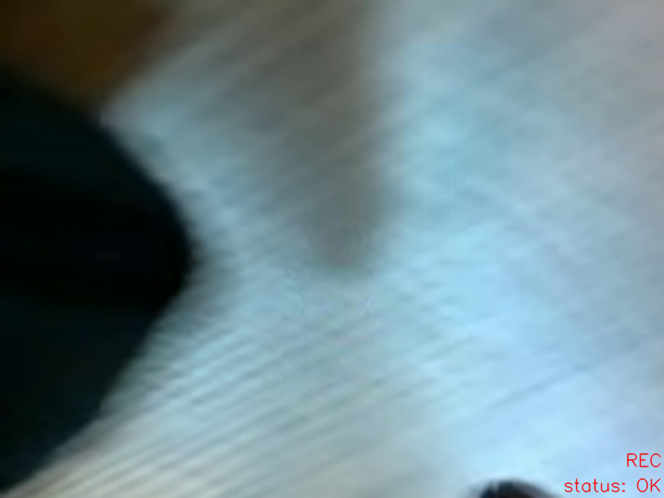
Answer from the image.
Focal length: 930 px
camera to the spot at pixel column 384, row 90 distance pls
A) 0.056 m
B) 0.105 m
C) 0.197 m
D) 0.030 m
B
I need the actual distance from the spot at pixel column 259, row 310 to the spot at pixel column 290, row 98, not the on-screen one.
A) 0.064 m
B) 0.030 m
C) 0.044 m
B
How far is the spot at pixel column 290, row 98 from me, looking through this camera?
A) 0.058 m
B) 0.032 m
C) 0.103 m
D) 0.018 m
C
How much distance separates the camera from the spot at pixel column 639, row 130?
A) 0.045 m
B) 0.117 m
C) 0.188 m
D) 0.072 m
B
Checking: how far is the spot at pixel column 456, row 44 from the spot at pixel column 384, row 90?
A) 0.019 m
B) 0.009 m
B
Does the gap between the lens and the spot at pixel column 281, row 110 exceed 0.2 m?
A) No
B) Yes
A
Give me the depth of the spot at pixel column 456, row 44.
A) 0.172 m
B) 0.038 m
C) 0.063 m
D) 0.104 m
D
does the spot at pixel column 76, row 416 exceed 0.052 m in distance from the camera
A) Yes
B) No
A
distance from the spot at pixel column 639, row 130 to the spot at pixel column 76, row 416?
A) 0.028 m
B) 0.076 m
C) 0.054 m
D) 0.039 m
B
